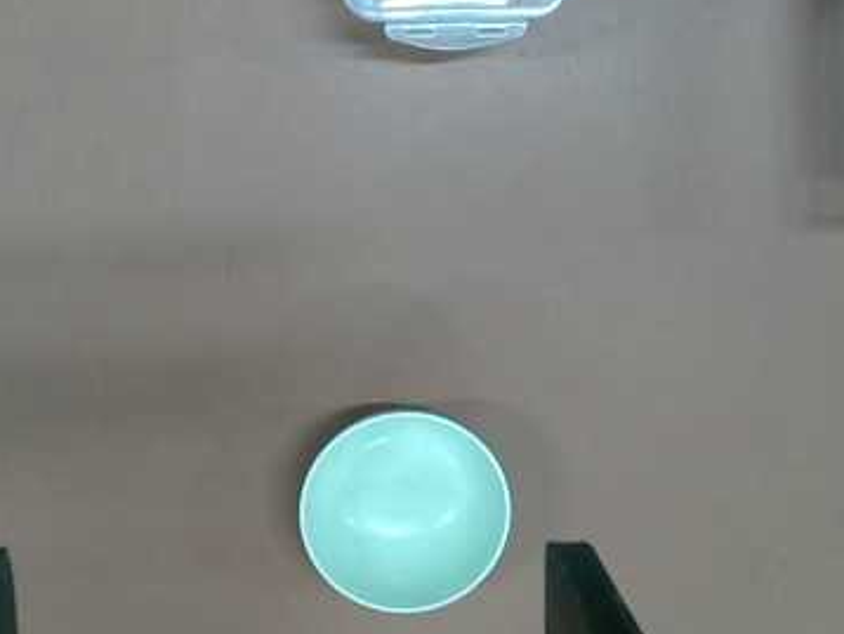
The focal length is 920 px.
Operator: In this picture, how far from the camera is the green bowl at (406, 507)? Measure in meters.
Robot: Approximately 0.63 meters
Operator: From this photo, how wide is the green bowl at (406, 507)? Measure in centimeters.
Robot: Approximately 13 centimeters
